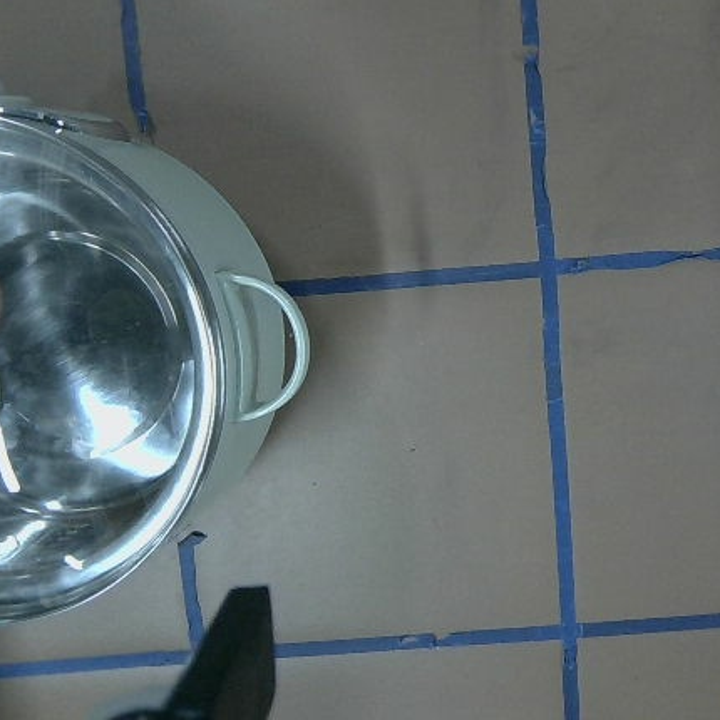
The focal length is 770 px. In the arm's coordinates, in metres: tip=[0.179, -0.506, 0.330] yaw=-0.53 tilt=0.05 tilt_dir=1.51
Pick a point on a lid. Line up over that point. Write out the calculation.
Lid: pixel (76, 305)
Spot straight below the gripper: (478, 383)
Offset right in the picture ≈ -0.231 m
Offset up in the picture ≈ 0.055 m
Picture right, in the arm's axes = (cos(yaw), sin(yaw)) = (cos(-0.53), sin(-0.53)) = (0.863, -0.506)
Picture up, in the arm's axes = (-sin(yaw), cos(yaw)) = (0.506, 0.863)
Move = offset right × picture right + offset up × picture up = -0.231 × (0.863, -0.506) + 0.055 × (0.506, 0.863) = (-0.172, 0.164) m
Target = tip + move = (0.179, -0.506) + (-0.172, 0.164) = (0.007, -0.342) m
Length of the move = √((-0.172)² + 0.164²) = 0.238 m
Lined up before moving (within 0.02 m)? 0.238 ≥ 0.02, so no
